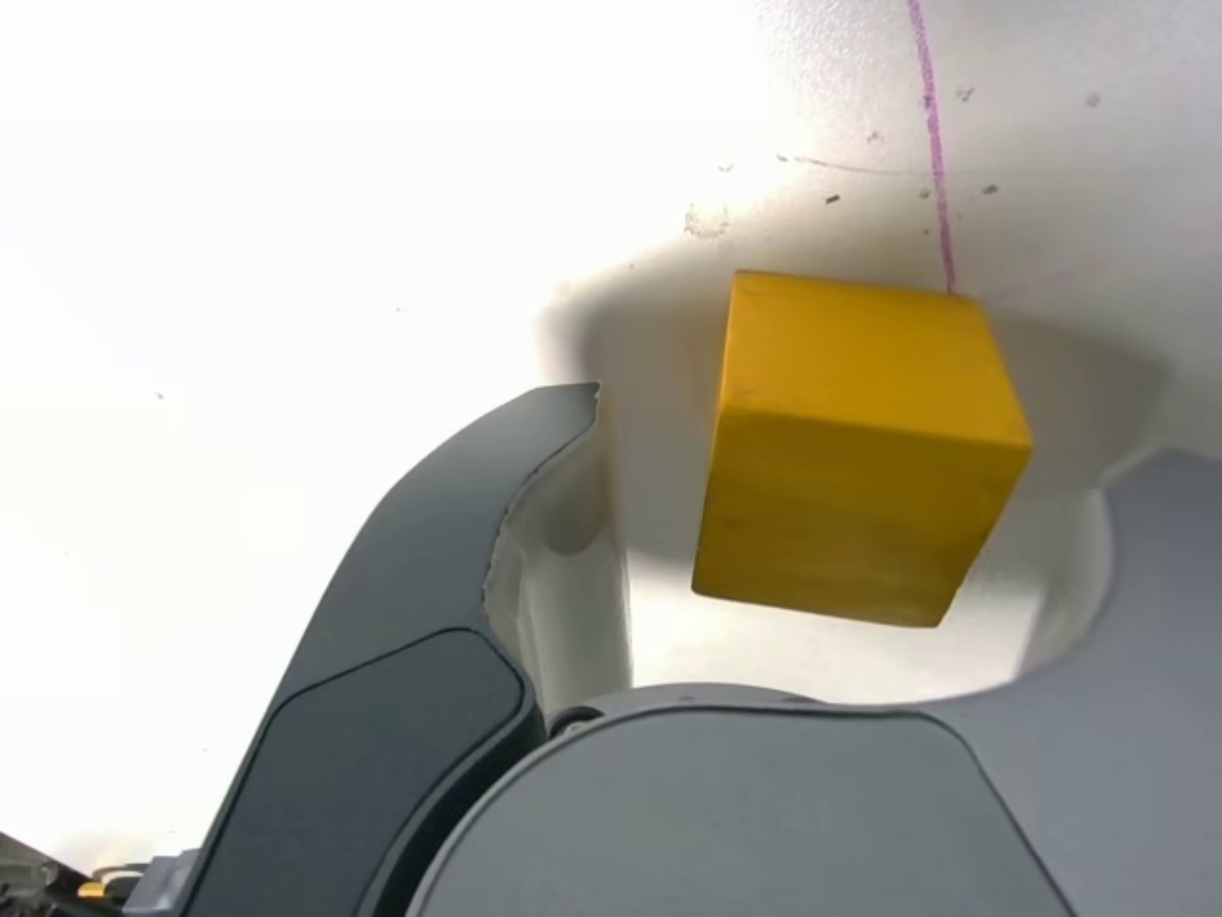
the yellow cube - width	3.8 cm
